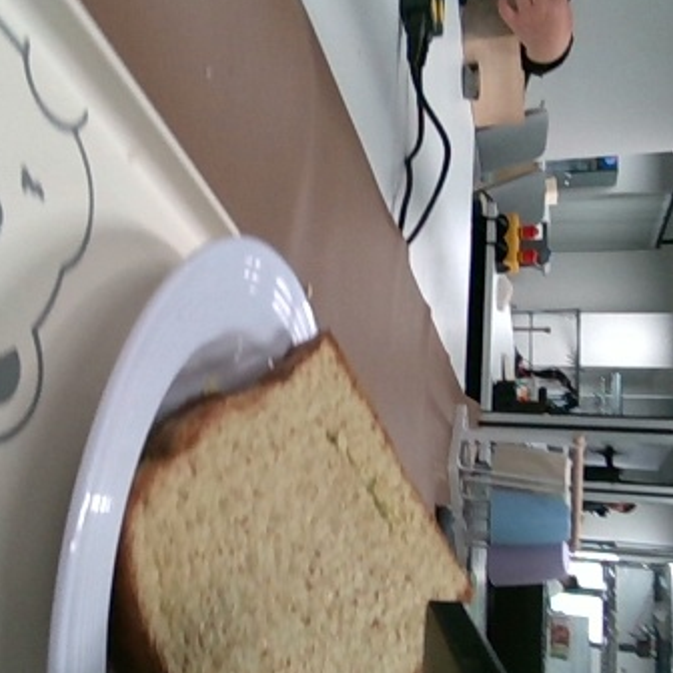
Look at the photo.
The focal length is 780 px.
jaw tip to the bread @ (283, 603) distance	6.3 cm
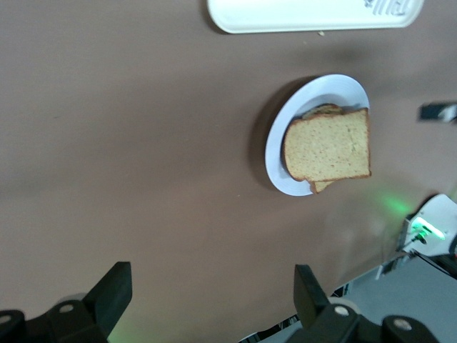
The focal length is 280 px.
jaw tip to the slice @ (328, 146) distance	34.9 cm
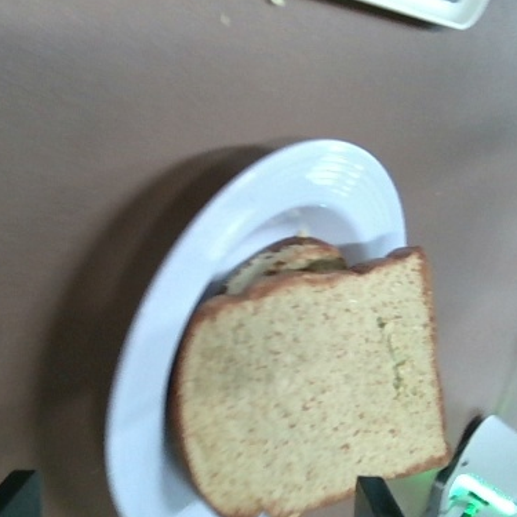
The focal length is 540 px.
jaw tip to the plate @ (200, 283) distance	8.3 cm
